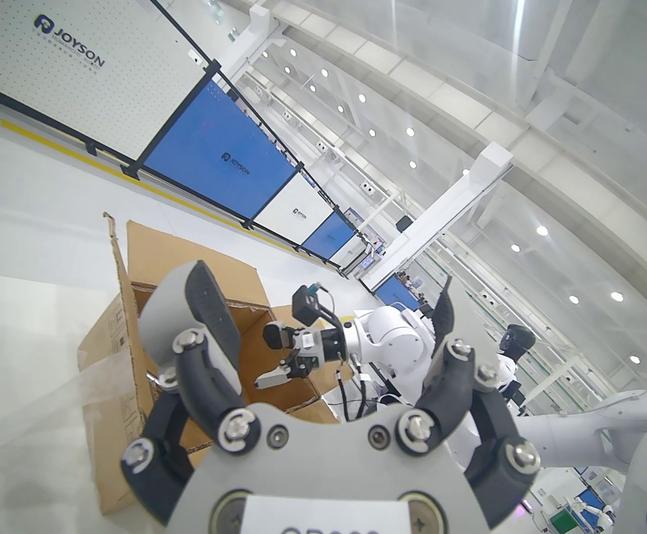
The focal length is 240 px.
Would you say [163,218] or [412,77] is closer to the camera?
[163,218]

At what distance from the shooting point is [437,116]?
7584 millimetres

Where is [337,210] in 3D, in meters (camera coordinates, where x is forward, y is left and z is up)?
(4.443, -0.143, 1.044)

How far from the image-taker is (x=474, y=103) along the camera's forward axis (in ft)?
22.157

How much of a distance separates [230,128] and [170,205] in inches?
36.00

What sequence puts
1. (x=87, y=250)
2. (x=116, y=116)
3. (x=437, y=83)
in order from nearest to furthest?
(x=87, y=250)
(x=116, y=116)
(x=437, y=83)

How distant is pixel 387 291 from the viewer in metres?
8.143

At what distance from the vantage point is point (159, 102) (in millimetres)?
1754

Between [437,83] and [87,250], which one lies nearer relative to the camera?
[87,250]

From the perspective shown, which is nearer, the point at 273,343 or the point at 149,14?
the point at 273,343

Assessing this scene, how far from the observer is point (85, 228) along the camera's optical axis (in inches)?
48.75

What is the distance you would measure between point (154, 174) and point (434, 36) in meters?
8.352

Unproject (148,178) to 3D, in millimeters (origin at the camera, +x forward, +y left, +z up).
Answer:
(2146, 1680, 817)

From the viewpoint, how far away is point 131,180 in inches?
74.69

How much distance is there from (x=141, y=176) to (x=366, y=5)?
8.957m

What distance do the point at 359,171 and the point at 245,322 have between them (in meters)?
9.779

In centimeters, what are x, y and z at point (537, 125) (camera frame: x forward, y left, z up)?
(607.5, -557.5, 382.8)

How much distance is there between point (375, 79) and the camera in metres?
8.210

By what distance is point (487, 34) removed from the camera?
537.4 cm

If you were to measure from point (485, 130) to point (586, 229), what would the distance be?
3.950 metres

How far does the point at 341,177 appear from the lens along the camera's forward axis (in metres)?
9.546

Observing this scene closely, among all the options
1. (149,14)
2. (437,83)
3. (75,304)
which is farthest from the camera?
(437,83)

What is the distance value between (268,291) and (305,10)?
10.969 m
